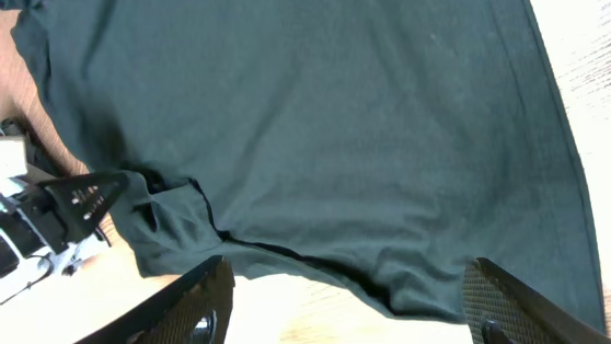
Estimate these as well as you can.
> The gripper must shift which way to line up with the garment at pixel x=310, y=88, left or right?
(A) right (B) left
B
> Along the line the hand is pointing, how far ahead of the fingertips does the garment lie?
(A) 390 mm (B) 217 mm (C) 703 mm (D) 1268 mm
B
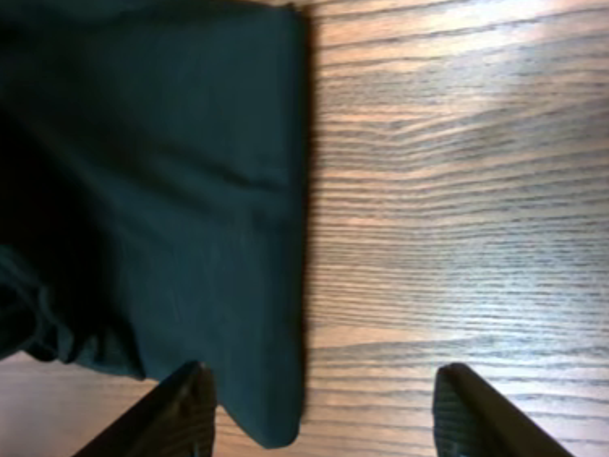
> The gripper must shift which way to line up with the black garment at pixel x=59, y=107, left or right?
(A) left (B) right
A
> Along the line the hand is pointing, how far ahead of the fingertips does the black garment lie?
(A) 71 mm (B) 155 mm
B
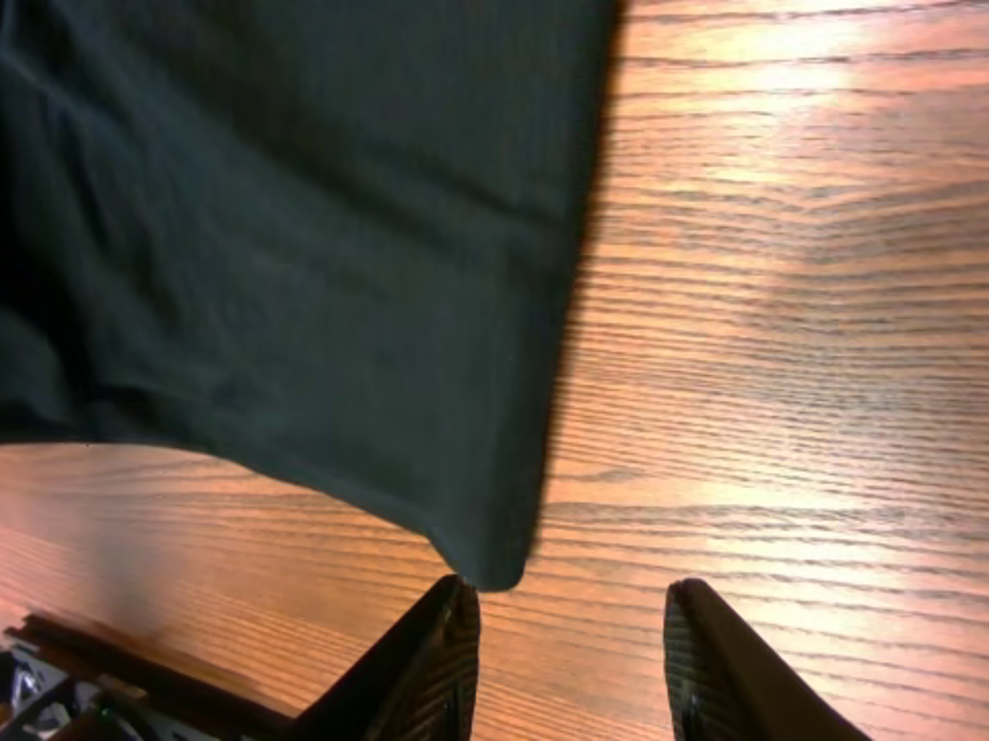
> The gripper must shift which way to line up with the black garment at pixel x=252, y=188, left or right?
(A) left (B) right
A
> Along the line the hand is pointing, how far ahead of the fingertips does the black garment lie?
(A) 339 mm (B) 171 mm (C) 86 mm
B
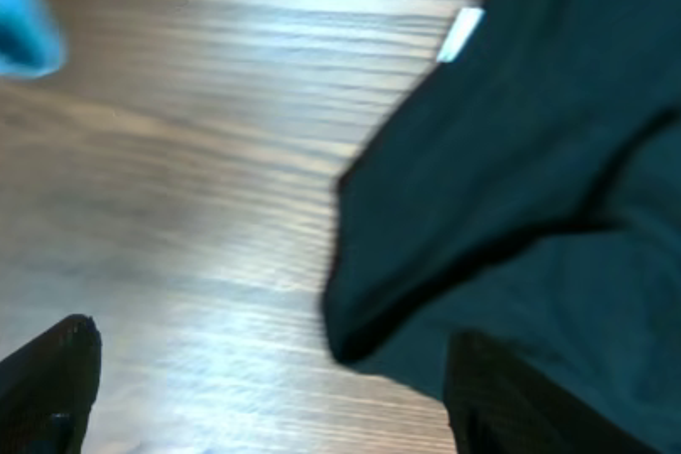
> The gripper must shift which way to line up with the black garment at pixel x=575, y=191, left or right?
(A) right (B) left
A
> Along the line the hand is pointing, how far ahead of the fingertips does the black garment at pixel x=575, y=191 lie?
(A) 569 mm (B) 297 mm (C) 155 mm (D) 1090 mm
C
